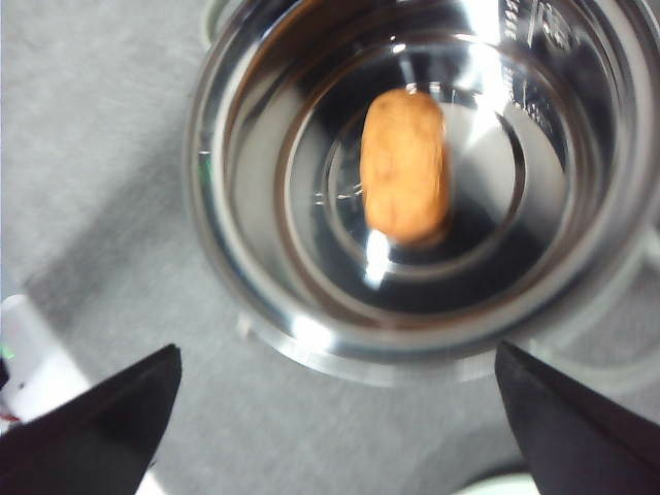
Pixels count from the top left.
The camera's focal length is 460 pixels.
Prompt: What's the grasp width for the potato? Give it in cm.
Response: about 4.9 cm

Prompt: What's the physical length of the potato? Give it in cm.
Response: about 9.1 cm

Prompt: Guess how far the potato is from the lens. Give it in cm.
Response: about 26.0 cm

